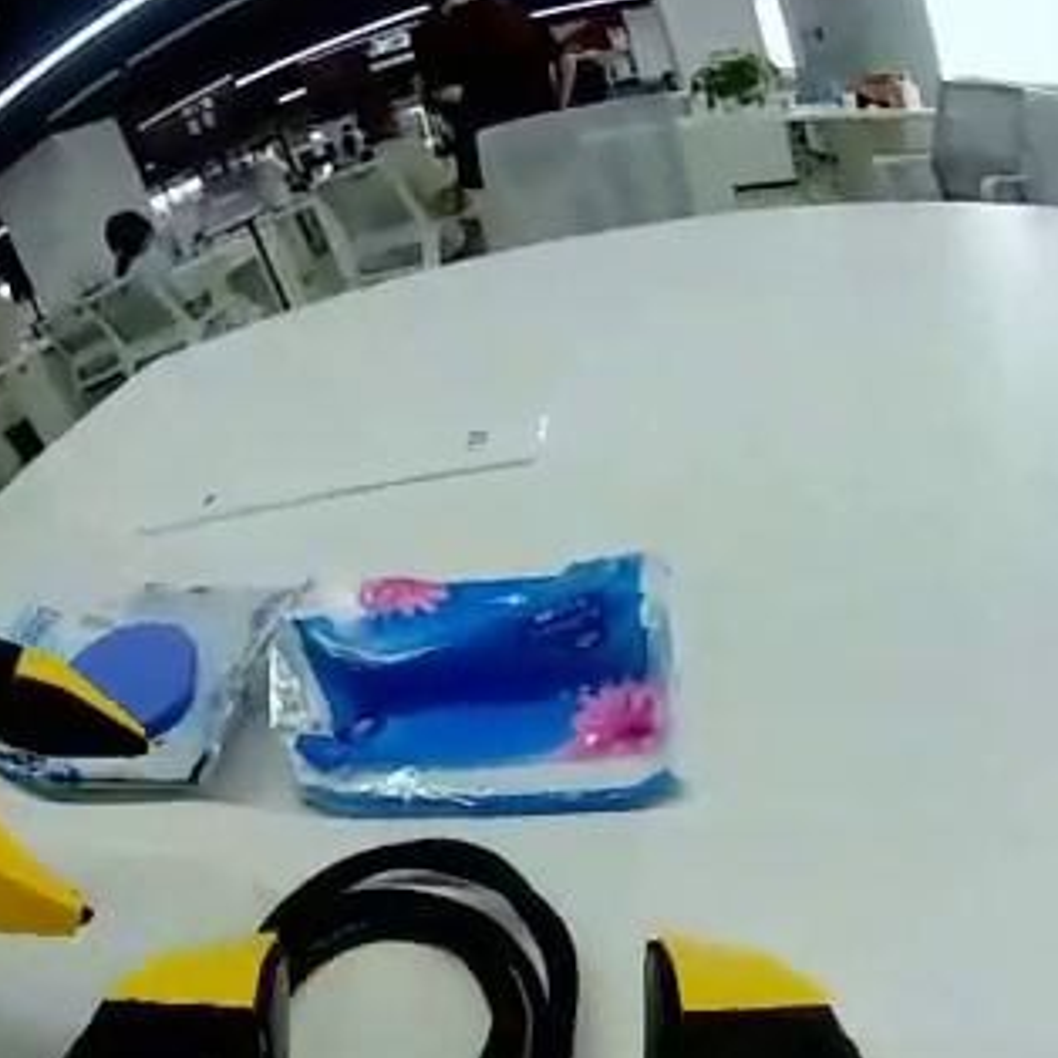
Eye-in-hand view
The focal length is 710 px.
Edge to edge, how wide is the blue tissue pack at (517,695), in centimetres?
Maybe 14cm.

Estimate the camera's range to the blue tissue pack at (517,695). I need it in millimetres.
Maybe 236mm.

